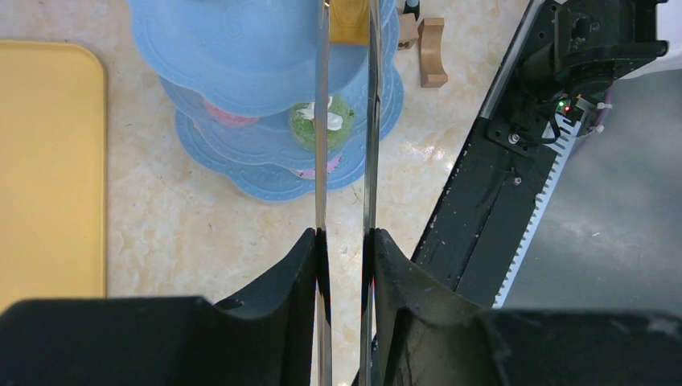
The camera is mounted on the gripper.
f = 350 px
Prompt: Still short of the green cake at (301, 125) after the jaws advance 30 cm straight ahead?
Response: no

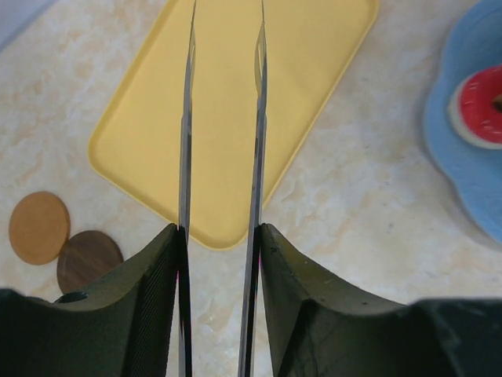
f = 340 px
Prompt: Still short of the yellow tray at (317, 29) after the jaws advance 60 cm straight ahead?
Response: no

